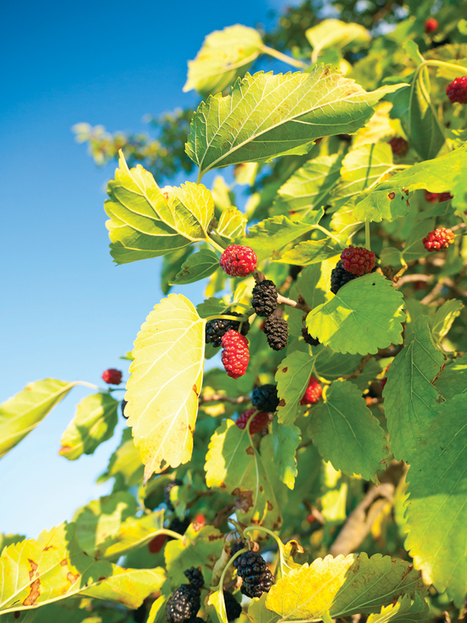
<question>Measure the green leaf @ (x=277, y=117) for me, longest side. [inches]</question>
<answer>approximately 3.6 inches</answer>
<question>how wide the black mulberry @ (x=223, y=328) is (inches)?</question>
<answer>approximately 0.5 inches</answer>
<question>The yellowing leaf @ (x=165, y=384) and the leaf with brown spot @ (x=241, y=475): distance (inches)?</question>
<answer>approximately 3.4 inches</answer>
<question>Width of the berry cluster @ (x=253, y=574) please. [inches]</question>
<answer>approximately 0.5 inches</answer>
<question>Need to know how long the yellowing leaf @ (x=165, y=384) is before moving on. [inches]</question>
<answer>approximately 2.9 inches</answer>
